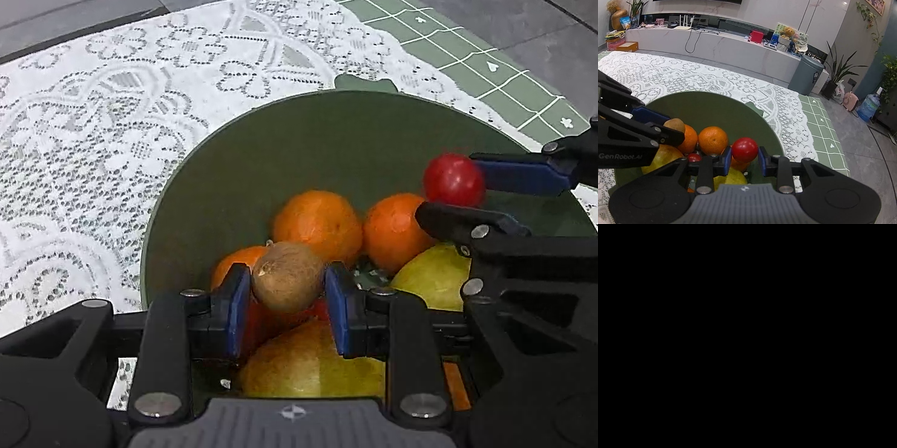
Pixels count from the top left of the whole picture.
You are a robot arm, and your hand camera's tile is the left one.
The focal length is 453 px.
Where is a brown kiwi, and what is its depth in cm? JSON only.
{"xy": [288, 277], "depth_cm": 14.5}
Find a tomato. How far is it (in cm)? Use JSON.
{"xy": [454, 180], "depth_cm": 18.8}
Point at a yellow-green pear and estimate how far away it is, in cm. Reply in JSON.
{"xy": [435, 273], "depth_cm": 18.6}
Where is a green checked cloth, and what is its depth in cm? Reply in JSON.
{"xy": [472, 53], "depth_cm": 43.1}
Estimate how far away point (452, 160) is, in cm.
19.4
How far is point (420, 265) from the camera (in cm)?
19.7
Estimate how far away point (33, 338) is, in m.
0.076
